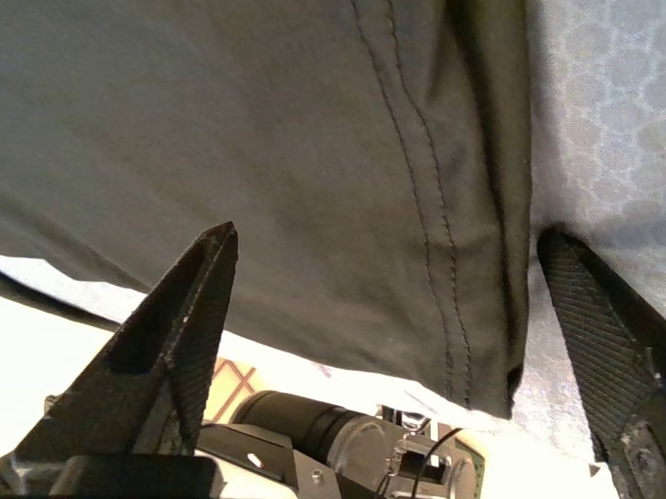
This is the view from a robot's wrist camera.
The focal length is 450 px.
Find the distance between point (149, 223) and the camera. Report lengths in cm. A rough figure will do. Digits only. 17
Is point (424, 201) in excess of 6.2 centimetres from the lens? yes
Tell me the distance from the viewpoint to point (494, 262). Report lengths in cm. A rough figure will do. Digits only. 11
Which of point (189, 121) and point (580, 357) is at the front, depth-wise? point (580, 357)
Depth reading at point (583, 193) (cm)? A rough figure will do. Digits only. 9
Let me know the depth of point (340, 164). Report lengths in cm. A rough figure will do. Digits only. 11
